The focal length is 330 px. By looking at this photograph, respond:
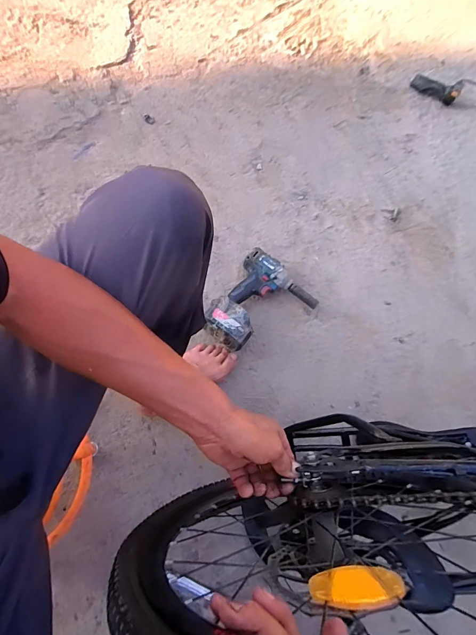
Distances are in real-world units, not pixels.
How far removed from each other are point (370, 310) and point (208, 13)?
3.441 ft

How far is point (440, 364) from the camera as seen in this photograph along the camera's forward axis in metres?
0.889

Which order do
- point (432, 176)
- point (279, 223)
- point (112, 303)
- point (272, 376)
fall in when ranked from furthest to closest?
point (432, 176), point (279, 223), point (272, 376), point (112, 303)

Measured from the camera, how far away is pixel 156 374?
12.33 inches

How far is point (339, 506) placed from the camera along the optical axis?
353 mm

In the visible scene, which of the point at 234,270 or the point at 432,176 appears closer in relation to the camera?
the point at 234,270

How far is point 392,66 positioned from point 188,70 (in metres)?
0.631

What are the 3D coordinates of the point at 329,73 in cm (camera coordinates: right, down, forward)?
(26.8, -73.9, 111.9)

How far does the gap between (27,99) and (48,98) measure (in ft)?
0.182

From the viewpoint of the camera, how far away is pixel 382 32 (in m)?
1.179

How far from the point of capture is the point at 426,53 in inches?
45.91

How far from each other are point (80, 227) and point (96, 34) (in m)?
1.066

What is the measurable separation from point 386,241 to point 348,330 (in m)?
0.282

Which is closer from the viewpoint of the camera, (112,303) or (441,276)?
(112,303)

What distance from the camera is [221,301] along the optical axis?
758 mm

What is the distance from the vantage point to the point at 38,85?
3.085 ft

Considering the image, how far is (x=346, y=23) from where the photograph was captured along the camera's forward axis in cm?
118.0

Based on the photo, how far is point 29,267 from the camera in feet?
0.869

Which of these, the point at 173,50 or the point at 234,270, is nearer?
the point at 234,270

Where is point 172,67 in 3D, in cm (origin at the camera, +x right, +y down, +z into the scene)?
(-20.0, -73.1, 102.3)

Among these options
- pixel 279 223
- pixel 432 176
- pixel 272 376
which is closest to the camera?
pixel 272 376

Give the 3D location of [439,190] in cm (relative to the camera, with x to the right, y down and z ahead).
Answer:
(55.5, -35.1, 104.0)

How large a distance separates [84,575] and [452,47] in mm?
1760
